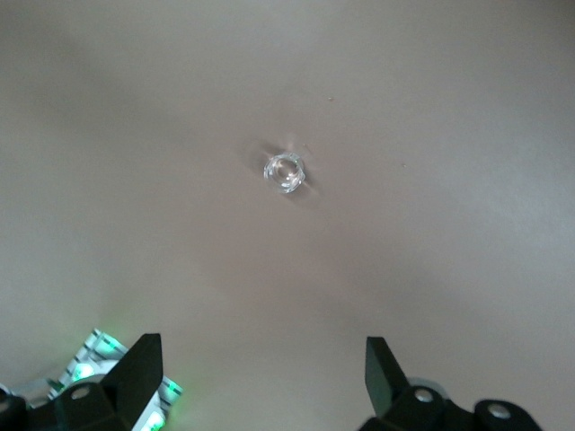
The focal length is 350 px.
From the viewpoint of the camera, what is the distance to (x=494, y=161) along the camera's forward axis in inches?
18.02

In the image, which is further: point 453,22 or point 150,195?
point 150,195

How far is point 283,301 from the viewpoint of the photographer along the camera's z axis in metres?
0.56

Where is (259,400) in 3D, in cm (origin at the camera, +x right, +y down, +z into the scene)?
(-5.5, 33.2, 62.6)

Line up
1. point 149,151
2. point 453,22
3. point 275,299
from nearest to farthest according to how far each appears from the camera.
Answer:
point 453,22 → point 149,151 → point 275,299

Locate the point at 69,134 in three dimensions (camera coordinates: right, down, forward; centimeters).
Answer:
(-33.4, -12.5, 52.2)

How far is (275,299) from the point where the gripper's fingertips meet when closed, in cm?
40.4

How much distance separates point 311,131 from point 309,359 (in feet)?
1.23

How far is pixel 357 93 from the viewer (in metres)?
0.46

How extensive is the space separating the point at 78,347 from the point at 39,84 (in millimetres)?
460

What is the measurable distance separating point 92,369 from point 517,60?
80.6 centimetres

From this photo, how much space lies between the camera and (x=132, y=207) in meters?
0.55

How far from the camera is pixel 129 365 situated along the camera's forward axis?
121 mm

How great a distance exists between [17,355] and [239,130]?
62.6 cm

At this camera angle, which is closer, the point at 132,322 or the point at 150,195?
the point at 150,195

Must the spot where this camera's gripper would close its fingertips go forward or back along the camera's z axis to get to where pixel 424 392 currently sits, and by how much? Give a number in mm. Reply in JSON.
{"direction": "back", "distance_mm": 60}

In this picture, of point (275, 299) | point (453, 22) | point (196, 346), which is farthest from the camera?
point (196, 346)

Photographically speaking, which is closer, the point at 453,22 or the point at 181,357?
the point at 453,22

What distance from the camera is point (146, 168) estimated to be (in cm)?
52.3

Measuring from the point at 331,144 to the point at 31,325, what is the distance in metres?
0.64

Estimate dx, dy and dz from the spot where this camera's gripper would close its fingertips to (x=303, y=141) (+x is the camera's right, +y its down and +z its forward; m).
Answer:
(0.029, -0.164, 0.318)

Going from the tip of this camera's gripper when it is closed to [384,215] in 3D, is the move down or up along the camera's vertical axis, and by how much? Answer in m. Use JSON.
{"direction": "up", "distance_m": 0.062}

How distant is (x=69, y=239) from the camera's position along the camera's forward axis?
577 millimetres

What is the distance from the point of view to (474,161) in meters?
0.46

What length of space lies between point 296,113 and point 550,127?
32.4 centimetres

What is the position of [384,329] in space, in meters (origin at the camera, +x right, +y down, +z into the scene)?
(0.150, 0.178, 0.551)

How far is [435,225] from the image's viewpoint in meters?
0.49
